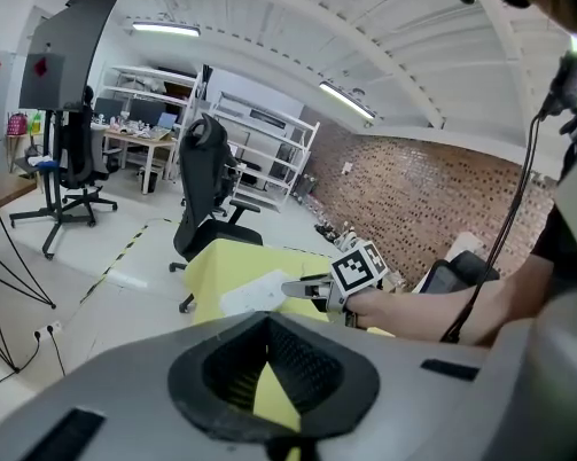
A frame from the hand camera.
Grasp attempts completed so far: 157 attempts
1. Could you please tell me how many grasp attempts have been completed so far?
So far, 157 grasp attempts have been completed.
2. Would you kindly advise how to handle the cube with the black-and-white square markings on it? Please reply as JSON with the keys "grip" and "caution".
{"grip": "hold it gently without covering the printed patterns", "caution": "avoid scratching or smudging the markings"}
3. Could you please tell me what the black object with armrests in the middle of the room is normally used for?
Sitting at a desk
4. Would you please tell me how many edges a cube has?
Twelve edges
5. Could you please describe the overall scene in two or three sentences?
This is a bright indoor workspace with a pale floor, a white ceiling with strip lights and a brick-patterned wall. A person's arm reaches in from the right beside a yellow surface, near a device with black-and-white markers. Office chairs, a desk and white shelving units stand further back.
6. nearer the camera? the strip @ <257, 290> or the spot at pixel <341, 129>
The strip @ <257, 290>.
